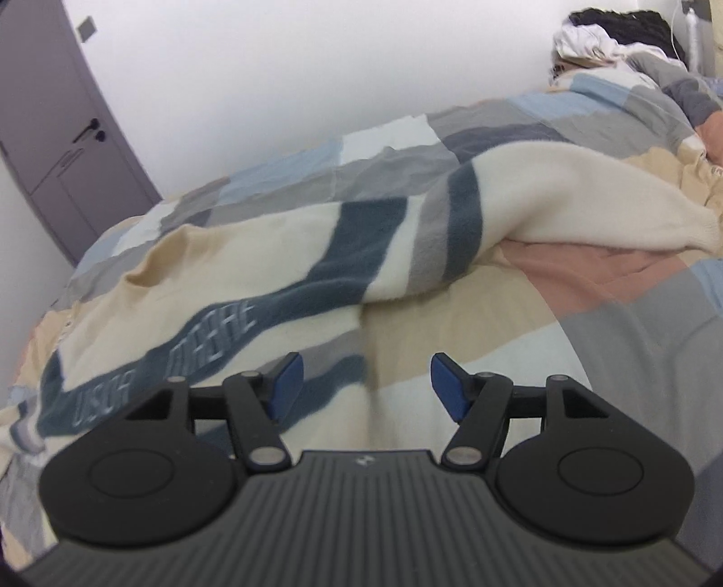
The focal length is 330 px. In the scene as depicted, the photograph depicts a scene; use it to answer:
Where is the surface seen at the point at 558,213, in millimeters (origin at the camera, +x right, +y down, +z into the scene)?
(194, -65, 297)

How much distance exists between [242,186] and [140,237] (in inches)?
12.88

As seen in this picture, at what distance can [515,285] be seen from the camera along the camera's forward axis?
0.889 feet

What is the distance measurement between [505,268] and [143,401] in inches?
11.29

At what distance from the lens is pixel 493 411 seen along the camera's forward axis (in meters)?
0.073

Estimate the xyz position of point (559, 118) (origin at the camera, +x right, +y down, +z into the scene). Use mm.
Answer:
(309, -253, 433)

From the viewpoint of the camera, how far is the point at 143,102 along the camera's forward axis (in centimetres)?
99.1

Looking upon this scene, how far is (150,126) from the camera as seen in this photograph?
1069mm

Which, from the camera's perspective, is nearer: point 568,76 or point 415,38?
point 568,76

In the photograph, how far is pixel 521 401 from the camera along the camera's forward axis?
8.2 centimetres

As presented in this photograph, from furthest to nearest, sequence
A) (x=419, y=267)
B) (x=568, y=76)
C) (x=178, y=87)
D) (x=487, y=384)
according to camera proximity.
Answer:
(x=178, y=87), (x=568, y=76), (x=419, y=267), (x=487, y=384)

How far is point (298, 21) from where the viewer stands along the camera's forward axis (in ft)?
2.796

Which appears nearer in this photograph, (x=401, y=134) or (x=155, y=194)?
(x=401, y=134)

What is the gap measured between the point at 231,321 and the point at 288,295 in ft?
0.218

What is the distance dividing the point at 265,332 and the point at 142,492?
0.247 meters

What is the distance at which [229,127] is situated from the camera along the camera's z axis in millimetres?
1108

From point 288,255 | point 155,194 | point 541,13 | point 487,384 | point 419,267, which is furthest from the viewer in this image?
point 155,194

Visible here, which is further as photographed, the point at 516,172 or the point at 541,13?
the point at 541,13

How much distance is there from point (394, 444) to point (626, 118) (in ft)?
1.944

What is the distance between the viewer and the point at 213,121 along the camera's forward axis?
3.561 feet

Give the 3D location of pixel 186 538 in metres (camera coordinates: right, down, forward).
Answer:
(-0.027, 0.039, 0.034)

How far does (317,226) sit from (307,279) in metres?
0.094

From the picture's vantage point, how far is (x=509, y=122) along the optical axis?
470 millimetres
